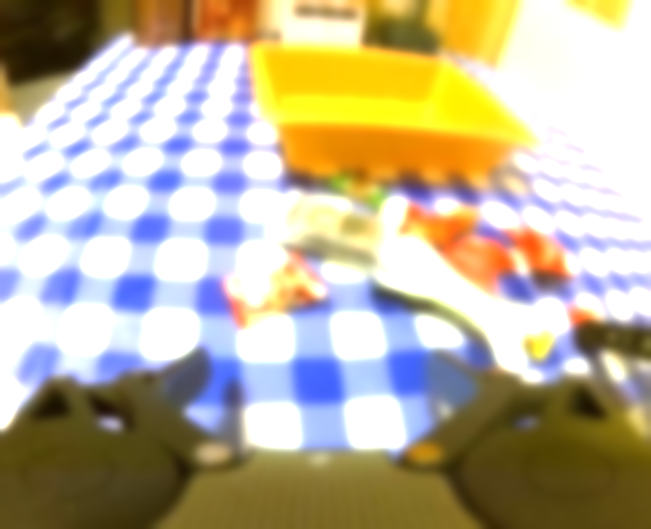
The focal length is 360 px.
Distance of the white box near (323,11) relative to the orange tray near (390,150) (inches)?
14 inches
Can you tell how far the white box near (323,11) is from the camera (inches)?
19 inches
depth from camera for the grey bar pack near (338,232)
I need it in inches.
9 inches
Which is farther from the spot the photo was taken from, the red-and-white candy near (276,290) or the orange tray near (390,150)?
the orange tray
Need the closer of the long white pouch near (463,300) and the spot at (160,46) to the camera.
the long white pouch near (463,300)
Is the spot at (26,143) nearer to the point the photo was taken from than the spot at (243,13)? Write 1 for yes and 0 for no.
1
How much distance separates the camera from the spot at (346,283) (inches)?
9 inches
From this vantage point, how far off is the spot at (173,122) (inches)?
13 inches
